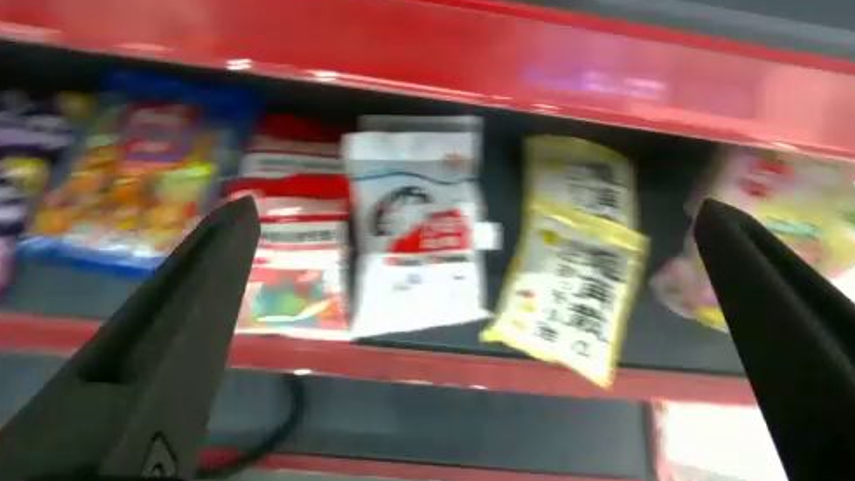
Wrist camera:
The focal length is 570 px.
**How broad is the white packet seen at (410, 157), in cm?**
It measures about 13.1 centimeters.

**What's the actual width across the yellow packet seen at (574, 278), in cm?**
13.8 centimeters

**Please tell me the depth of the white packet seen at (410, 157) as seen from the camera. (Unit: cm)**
Its depth is about 62.9 centimeters.

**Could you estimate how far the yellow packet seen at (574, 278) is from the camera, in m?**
Around 0.624 meters.

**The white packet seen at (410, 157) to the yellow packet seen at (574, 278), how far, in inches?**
Around 8.8 inches.

